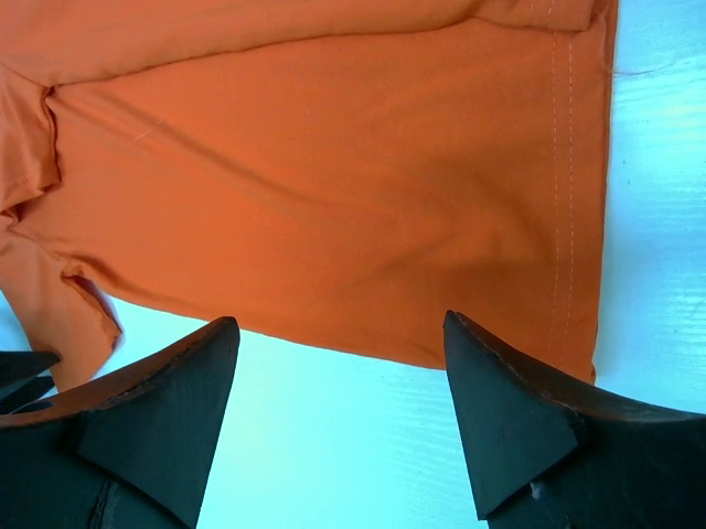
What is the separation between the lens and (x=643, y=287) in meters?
0.17

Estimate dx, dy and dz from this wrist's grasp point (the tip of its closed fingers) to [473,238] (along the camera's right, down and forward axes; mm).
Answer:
(60, -33, 54)

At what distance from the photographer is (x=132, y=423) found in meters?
0.08

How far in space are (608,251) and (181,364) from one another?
0.544ft

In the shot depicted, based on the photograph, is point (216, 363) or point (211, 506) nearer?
point (216, 363)

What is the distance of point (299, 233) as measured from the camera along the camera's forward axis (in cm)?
25.2

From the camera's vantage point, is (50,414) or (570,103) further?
(570,103)

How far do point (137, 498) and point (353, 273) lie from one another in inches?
6.63

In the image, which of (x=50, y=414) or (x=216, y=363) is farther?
(x=216, y=363)

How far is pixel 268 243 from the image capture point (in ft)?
0.87

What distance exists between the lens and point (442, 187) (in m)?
0.20

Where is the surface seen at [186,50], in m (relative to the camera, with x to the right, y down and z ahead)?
(-0.099, -0.128, 0.254)

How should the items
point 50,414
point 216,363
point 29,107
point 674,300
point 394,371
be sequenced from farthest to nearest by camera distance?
point 29,107 > point 394,371 > point 674,300 > point 216,363 > point 50,414

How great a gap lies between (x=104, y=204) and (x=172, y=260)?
0.08 m

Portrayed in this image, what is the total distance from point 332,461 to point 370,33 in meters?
0.25

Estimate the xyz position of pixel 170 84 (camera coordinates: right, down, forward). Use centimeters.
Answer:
(-11.5, -11.4, 26.9)

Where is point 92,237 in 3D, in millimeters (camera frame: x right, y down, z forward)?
(-215, -25, 353)

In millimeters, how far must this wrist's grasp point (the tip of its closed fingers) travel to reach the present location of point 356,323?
98

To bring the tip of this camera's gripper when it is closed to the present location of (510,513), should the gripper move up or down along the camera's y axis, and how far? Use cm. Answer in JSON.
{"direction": "down", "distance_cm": 3.0}

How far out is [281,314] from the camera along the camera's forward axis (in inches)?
10.75

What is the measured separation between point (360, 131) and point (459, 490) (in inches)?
7.90

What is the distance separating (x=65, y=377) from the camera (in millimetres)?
430

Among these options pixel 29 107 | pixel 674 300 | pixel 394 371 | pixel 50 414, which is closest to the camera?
pixel 50 414

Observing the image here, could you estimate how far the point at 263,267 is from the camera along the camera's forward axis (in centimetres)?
27.1

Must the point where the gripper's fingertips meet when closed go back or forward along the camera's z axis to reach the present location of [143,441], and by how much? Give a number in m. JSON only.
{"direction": "back", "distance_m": 0.066}

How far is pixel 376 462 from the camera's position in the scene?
264mm

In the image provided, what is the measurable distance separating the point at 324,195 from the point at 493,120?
9.5 cm
